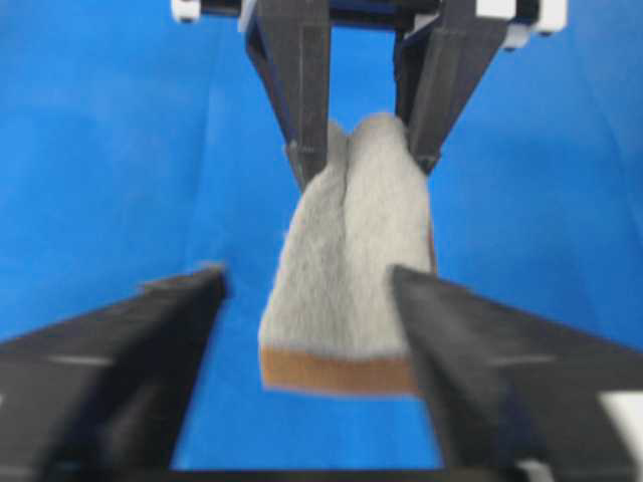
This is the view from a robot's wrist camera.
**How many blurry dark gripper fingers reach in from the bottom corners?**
Two

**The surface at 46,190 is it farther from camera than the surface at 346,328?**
yes

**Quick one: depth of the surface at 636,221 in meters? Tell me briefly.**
Around 0.416 m.

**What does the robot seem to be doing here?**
Gripping or handling a pale object

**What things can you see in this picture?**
Black gripper parts, a pale object with a tan end, a blue surface

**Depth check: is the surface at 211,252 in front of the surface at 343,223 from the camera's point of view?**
no

